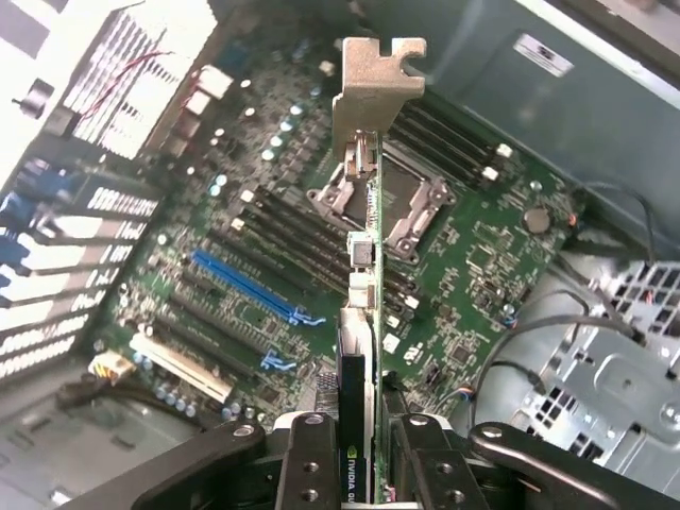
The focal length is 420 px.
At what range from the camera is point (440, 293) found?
335mm

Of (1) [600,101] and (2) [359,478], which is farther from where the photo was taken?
(1) [600,101]

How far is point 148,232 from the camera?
333 millimetres

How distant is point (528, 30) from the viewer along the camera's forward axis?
0.684 ft

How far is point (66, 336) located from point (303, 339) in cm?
17.5

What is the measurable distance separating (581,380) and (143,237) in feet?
1.08

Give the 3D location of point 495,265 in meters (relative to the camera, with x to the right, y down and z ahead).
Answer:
(0.125, 0.004, 0.334)

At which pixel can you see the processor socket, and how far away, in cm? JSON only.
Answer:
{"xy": [398, 207], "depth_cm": 32.9}

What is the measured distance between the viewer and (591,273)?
352 millimetres

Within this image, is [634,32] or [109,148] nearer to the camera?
[634,32]

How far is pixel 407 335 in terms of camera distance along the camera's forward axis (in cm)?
33.5

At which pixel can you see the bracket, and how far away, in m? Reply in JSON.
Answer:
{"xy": [376, 85], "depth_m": 0.111}

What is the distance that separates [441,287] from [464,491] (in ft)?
0.88

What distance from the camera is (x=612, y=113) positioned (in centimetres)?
22.5

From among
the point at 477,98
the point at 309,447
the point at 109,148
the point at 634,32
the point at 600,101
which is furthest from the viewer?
the point at 477,98

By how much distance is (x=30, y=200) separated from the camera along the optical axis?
0.21m

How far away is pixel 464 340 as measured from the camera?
336 millimetres

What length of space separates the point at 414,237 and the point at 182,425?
23.7cm

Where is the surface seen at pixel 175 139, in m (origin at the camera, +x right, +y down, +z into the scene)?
(-0.123, -0.091, 0.314)

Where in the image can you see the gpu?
(363, 320)
